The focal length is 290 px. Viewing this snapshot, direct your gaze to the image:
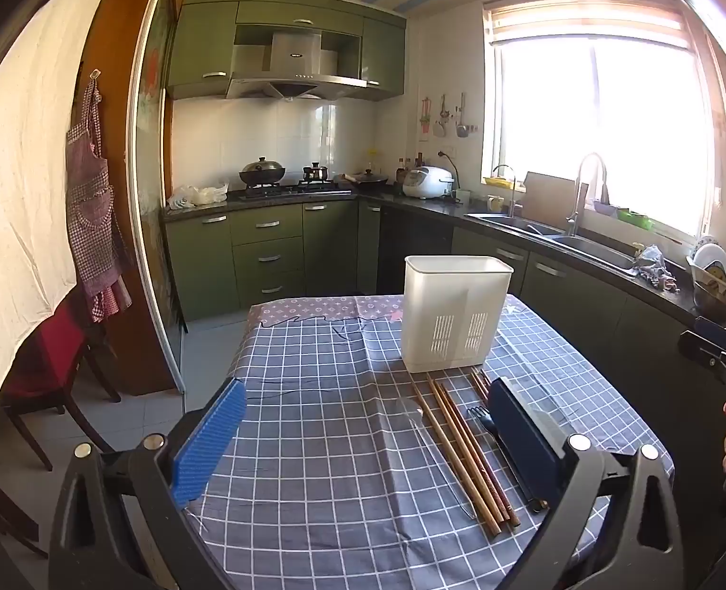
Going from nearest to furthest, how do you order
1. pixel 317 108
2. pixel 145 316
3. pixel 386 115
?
pixel 145 316, pixel 317 108, pixel 386 115

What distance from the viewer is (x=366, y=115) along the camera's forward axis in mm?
2236

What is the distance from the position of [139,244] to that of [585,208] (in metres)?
2.012

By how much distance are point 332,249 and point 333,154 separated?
0.897 m

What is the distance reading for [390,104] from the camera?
2.095 meters

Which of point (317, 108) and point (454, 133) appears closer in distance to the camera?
point (454, 133)

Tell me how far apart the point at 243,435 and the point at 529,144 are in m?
1.890

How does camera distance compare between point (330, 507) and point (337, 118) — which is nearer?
point (330, 507)

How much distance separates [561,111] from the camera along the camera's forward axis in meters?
1.112

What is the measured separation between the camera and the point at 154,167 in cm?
122.8

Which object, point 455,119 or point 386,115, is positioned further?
point 386,115

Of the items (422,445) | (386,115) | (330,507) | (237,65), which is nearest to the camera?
(330,507)

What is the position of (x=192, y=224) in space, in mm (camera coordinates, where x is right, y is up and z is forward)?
(-995, 411, 1463)

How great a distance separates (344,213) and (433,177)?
25.09 inches

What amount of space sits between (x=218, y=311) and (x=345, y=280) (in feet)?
3.090

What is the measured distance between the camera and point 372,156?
240.6 cm

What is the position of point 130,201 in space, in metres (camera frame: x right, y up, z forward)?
(-0.889, 0.363, 0.812)

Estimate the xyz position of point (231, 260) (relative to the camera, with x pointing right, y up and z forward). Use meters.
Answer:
(-0.813, 0.218, 1.677)

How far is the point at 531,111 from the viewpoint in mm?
1280

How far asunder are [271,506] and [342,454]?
9.7 cm

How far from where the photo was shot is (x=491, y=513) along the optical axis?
0.662ft

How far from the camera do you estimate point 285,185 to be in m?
2.065

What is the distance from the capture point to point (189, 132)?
1.608 metres
